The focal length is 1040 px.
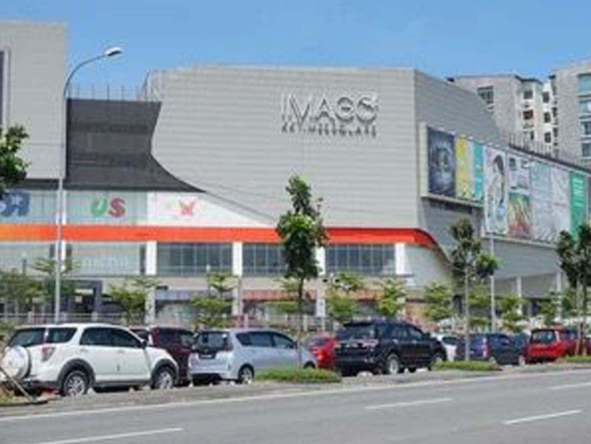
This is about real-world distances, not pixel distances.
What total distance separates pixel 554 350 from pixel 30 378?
26.4 meters

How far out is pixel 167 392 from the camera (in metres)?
21.5

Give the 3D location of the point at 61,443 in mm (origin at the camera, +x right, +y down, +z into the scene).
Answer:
(-2916, 2752, 12954)

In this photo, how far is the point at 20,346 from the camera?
68.7 feet

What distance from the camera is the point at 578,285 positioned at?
4497 centimetres

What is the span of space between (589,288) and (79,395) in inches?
1521

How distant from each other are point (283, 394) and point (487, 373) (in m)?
10.0

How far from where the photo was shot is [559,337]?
1666 inches

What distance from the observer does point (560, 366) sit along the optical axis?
3397 cm

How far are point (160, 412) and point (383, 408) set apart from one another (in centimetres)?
377

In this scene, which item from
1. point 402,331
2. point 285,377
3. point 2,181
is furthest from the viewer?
point 402,331

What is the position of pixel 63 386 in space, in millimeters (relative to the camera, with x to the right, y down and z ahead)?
(-4651, 3290, 20892)

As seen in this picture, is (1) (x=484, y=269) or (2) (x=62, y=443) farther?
(1) (x=484, y=269)

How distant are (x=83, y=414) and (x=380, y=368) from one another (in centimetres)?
1398

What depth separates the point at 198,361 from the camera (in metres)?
26.2

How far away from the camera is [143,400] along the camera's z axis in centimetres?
1994

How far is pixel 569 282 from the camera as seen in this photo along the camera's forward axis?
154ft

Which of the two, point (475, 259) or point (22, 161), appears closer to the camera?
point (22, 161)

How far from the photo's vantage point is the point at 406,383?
2583 cm

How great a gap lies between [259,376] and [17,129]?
883cm

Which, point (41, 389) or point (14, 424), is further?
point (41, 389)

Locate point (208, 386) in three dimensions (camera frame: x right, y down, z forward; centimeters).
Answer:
(-201, 382, 2419)

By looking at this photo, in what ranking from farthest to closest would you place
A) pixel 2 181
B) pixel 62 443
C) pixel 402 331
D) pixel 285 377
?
pixel 402 331 → pixel 285 377 → pixel 2 181 → pixel 62 443
